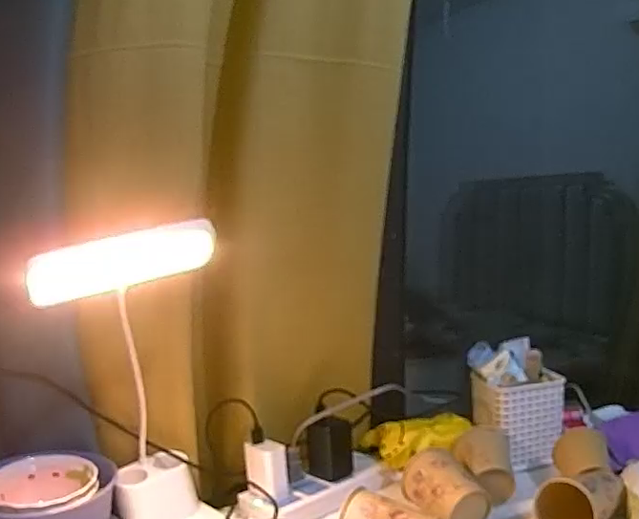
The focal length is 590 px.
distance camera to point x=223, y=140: 0.620 m
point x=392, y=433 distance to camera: 0.681 m
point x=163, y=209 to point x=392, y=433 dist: 0.374 m
